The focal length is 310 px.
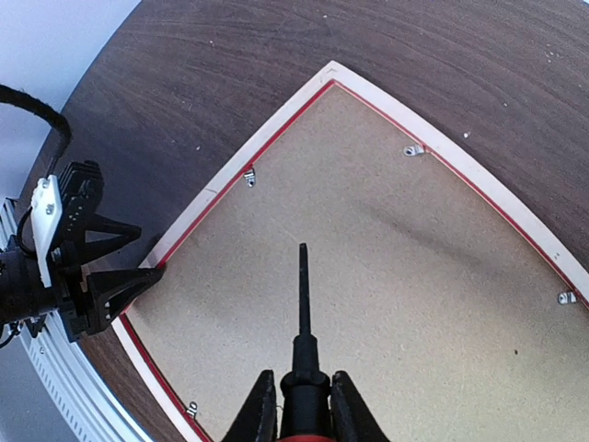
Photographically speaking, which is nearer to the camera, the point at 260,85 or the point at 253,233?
the point at 253,233

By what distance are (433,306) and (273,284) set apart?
120 mm

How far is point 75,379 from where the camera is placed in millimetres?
295

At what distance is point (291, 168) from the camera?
25.3 cm

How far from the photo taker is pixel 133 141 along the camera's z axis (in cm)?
33.6

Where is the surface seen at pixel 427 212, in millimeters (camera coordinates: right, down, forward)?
(93, -5, 215)

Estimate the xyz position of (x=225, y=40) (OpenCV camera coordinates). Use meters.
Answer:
(-0.088, -0.216, 0.328)

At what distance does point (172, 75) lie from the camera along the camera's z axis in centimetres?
34.2

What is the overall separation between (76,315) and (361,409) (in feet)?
0.736

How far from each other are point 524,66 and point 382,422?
33.4 centimetres

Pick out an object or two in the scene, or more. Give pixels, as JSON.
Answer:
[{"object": "pick", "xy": [303, 295]}]

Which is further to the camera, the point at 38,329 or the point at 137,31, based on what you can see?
the point at 137,31

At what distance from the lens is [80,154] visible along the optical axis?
14.62 inches

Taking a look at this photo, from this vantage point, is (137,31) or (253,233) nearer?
(253,233)

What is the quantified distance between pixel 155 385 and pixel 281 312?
151mm

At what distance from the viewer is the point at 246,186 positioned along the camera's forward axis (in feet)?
0.862

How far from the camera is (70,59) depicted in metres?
0.401

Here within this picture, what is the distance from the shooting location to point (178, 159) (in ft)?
1.002
